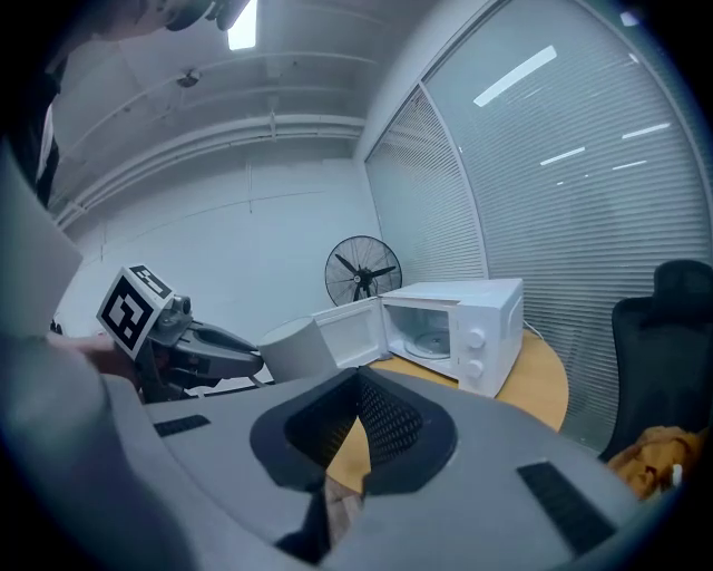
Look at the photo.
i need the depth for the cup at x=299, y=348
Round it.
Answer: approximately 18 centimeters
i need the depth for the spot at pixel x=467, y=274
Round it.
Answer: approximately 92 centimeters
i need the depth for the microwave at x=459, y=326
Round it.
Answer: approximately 35 centimeters
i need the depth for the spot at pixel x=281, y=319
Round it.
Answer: approximately 165 centimeters
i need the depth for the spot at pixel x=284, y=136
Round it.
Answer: approximately 134 centimeters
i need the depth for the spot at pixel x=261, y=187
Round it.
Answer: approximately 158 centimeters
